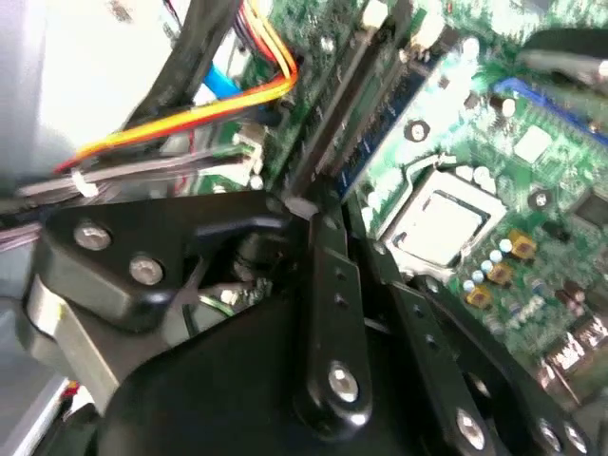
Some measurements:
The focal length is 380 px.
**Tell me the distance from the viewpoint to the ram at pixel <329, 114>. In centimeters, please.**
Around 15.3 centimeters

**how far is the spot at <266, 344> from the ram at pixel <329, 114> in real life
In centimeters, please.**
Around 10.6 centimeters

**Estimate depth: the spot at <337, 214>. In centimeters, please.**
Around 13.6 centimeters

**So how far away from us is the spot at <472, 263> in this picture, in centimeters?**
Around 20.2 centimeters

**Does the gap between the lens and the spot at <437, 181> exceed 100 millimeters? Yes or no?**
Yes

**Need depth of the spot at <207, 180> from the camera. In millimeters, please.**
Around 181 millimeters

